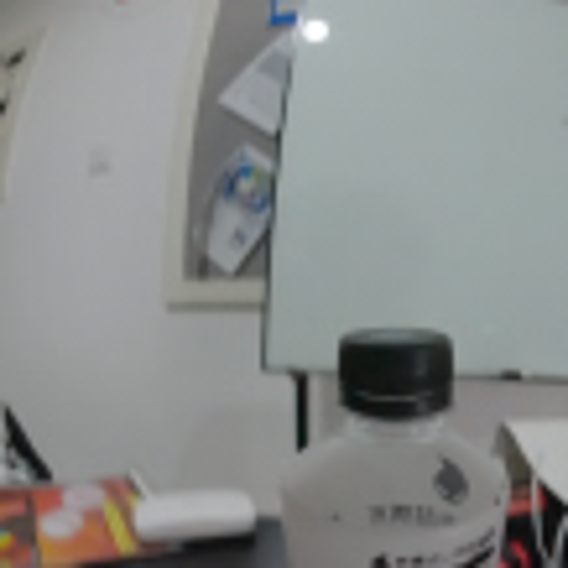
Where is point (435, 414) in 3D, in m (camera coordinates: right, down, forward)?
(0.034, 0.029, 0.095)

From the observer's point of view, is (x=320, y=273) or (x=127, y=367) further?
(x=127, y=367)

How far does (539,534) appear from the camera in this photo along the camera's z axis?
306 millimetres

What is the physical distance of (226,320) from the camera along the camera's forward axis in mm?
1230

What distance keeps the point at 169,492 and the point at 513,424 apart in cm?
112.1

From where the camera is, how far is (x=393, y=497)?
0.275 ft

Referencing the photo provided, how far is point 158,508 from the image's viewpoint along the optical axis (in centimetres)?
41.8

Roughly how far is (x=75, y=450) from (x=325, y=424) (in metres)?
0.841

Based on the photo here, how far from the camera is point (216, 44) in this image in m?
1.226

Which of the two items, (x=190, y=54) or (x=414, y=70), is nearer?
(x=414, y=70)

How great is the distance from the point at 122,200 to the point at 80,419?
2.205 ft

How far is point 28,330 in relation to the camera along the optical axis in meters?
1.341

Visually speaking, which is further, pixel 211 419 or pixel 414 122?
pixel 211 419

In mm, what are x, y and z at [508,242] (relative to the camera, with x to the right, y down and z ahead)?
(374, -87, 717)

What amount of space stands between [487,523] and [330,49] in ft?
2.953

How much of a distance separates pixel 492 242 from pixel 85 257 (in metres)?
1.118

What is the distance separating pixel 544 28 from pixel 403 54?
0.340 metres

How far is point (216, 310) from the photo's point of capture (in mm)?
1234

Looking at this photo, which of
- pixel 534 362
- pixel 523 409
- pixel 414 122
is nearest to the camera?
pixel 534 362

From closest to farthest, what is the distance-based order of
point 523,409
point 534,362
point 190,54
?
point 534,362 → point 523,409 → point 190,54

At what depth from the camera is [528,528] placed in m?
0.324

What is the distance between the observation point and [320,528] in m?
0.085

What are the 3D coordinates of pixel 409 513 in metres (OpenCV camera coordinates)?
(0.024, 0.046, 0.081)
